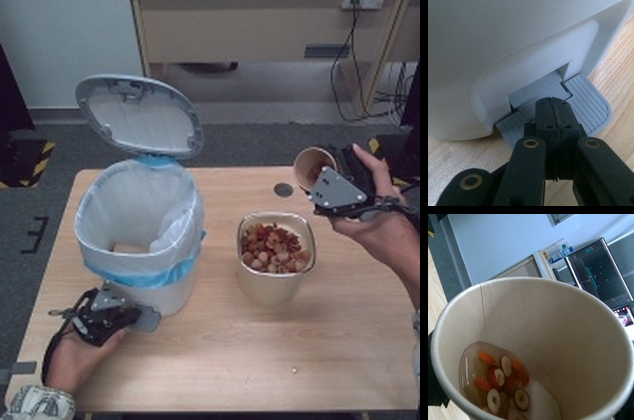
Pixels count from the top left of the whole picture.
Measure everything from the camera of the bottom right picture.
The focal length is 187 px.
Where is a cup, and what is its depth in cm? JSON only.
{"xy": [546, 338], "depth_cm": 11.7}
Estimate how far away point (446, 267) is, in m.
1.568
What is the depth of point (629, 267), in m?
1.855
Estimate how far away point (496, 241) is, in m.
1.562
